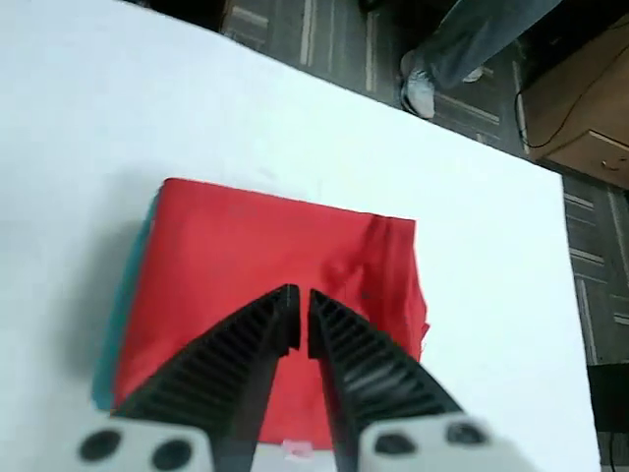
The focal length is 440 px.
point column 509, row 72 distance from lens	64 inches
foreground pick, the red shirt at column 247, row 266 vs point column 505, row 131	The red shirt at column 247, row 266
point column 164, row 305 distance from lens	9 inches
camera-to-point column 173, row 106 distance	13 inches
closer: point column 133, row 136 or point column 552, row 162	Point column 133, row 136
